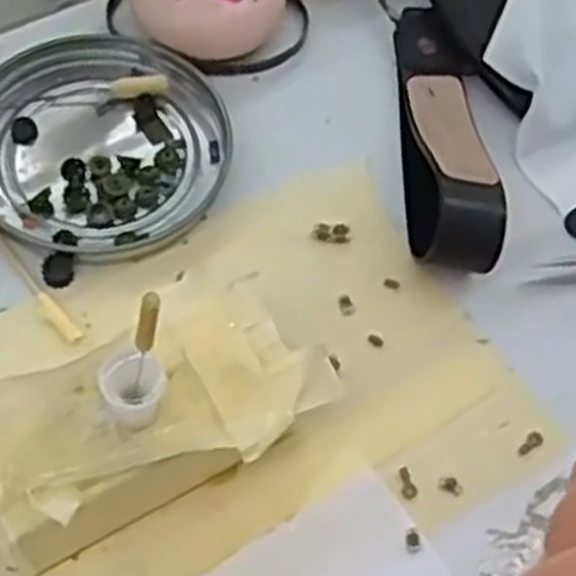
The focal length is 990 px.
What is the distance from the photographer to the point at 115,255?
0.937ft

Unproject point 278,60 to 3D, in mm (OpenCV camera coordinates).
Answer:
(-3, -75, 328)

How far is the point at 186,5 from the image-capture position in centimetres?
30.9

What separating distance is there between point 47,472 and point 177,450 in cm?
2.9

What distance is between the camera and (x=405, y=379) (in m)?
0.28

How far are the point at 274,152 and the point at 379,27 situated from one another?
0.207ft

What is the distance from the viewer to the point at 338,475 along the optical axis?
0.26m

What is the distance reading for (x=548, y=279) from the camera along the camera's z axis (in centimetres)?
29.4

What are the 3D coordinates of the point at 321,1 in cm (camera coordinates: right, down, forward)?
(1.1, -9.8, 34.1)

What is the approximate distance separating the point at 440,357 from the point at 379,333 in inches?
0.72

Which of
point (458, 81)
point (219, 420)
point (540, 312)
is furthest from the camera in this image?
point (458, 81)

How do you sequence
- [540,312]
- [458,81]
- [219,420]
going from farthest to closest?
[458,81]
[540,312]
[219,420]

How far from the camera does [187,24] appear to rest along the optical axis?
311 mm

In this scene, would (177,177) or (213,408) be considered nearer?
(213,408)

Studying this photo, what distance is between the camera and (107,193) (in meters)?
0.29

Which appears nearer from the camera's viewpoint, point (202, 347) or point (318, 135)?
point (202, 347)

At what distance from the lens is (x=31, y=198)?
0.29 meters

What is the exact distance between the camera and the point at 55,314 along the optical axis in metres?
0.28

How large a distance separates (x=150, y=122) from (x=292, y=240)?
6.1 cm

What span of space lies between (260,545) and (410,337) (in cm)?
7.4

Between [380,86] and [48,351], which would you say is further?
[380,86]

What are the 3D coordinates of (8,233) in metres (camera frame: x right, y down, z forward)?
(-0.081, -0.016, 0.285)

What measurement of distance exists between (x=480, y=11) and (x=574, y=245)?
8.3 cm
